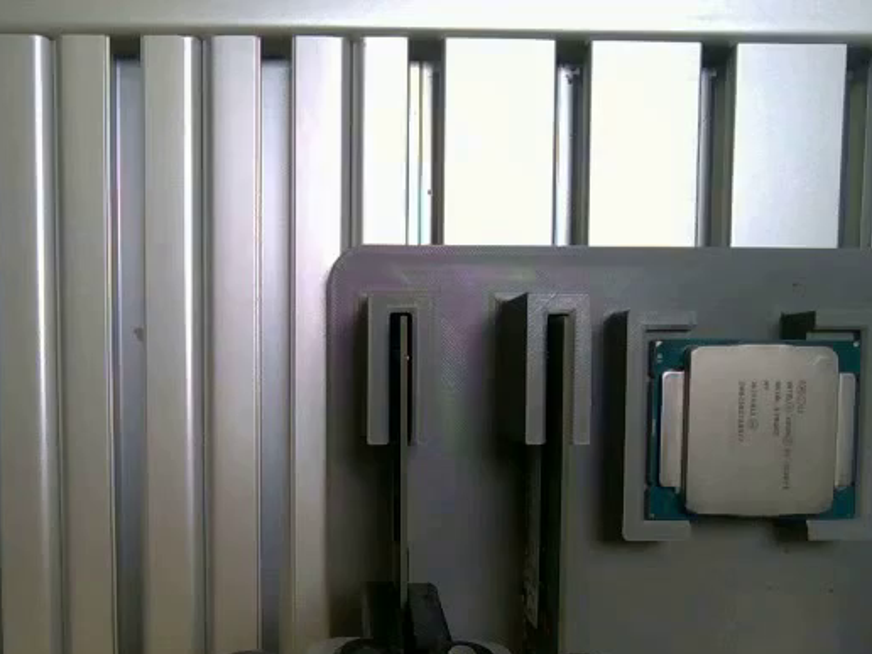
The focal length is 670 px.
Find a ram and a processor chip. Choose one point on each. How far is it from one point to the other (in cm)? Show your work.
Ram: at (403, 457), depth ≈ 15.3 cm
Processor chip: at (759, 430), depth ≈ 16.1 cm
Gap in the image plane ≈ 8.8 cm
Depth gap = 16.1 - 15.3 = 0.8 cm
Total distance = sqrt(gap in the image plane^2 + depth gap^2) = sqrt(8.8^2 + 0.8^2) = 8.8 cm
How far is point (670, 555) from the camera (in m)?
0.176
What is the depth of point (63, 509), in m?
0.183
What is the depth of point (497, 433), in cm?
17.4
